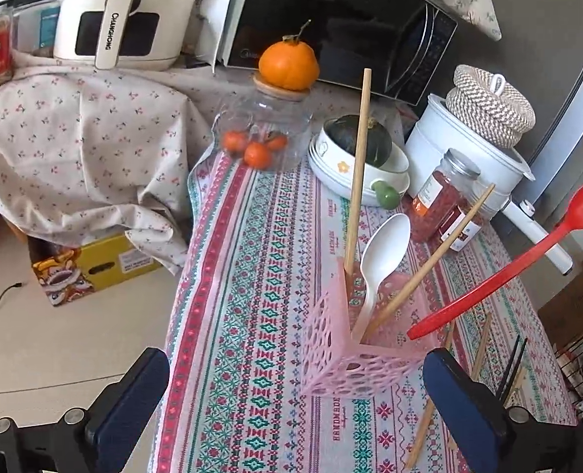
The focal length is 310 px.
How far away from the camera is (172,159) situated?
46.6cm

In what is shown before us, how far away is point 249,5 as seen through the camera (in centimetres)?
34.4

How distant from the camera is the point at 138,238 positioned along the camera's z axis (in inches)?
20.35

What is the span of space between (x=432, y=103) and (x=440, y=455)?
1.655 feet

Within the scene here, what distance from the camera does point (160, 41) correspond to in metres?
0.380

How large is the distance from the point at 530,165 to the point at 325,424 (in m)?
0.712

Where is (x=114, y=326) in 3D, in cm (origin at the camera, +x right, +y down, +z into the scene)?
(-35.0, 16.9, 50.6)

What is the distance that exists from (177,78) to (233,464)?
1.662 feet

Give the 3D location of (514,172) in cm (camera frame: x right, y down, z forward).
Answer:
(36.2, -11.5, 39.3)

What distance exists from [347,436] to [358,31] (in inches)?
23.19

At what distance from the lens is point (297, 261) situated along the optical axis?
33.6cm

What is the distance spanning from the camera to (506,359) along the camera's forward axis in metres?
0.324

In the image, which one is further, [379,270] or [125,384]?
[379,270]

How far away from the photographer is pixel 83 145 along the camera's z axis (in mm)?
367

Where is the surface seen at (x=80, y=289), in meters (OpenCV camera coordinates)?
(-0.428, 0.096, 0.501)

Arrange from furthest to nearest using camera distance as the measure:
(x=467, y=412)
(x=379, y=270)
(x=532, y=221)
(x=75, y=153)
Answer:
(x=532, y=221) > (x=75, y=153) > (x=379, y=270) > (x=467, y=412)

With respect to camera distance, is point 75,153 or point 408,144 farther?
point 408,144

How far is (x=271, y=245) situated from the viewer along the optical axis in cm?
34.4

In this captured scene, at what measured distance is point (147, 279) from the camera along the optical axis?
60.1 centimetres

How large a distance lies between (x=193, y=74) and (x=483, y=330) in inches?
23.52

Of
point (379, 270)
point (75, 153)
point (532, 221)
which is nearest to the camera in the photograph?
point (379, 270)

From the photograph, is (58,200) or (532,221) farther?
(532,221)

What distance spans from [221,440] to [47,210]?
0.460 metres
